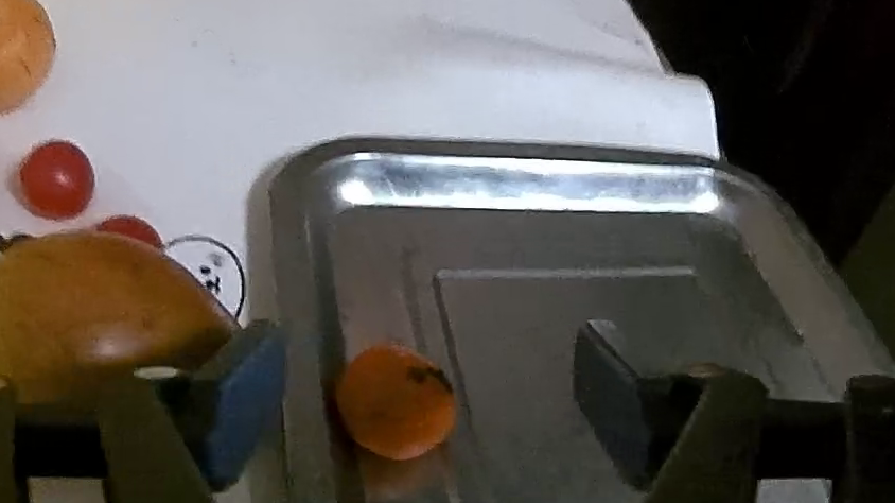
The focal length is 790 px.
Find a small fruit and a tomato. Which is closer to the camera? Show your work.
Small fruit: pixel (397, 400), depth ≈ 18.4 cm
Tomato: pixel (57, 178), depth ≈ 22.0 cm
Comparison: 18.4 < 22.0
Answer: small fruit
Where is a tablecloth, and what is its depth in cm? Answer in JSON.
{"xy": [317, 5], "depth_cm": 38.1}
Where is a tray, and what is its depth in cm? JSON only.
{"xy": [497, 191], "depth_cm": 28.6}
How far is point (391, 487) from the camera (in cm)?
18.5
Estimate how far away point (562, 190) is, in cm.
29.3
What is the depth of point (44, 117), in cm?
26.4
